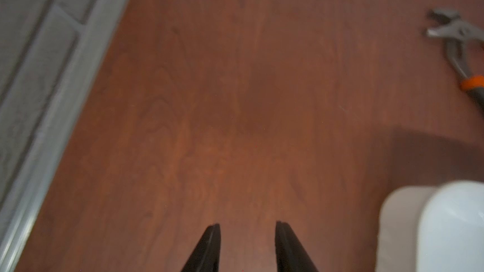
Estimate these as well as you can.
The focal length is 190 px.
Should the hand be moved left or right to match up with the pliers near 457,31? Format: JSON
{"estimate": "right"}
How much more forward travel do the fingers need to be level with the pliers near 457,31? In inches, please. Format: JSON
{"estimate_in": 8.3}
